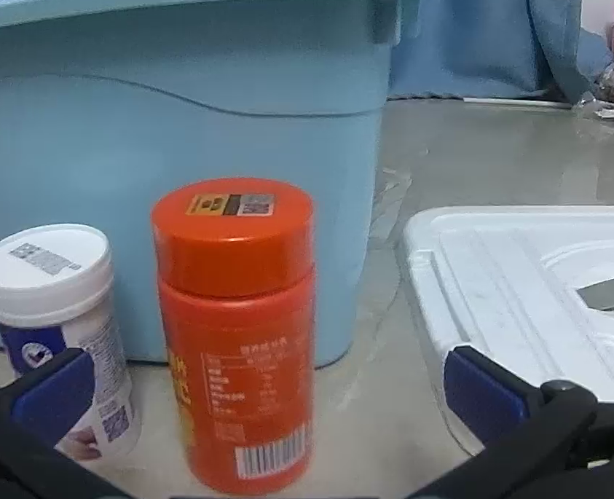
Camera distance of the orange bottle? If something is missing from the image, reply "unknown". 0.155 m.
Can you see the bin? Yes.
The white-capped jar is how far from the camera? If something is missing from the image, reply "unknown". 0.161 m.
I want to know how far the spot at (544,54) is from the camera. 0.777 m.
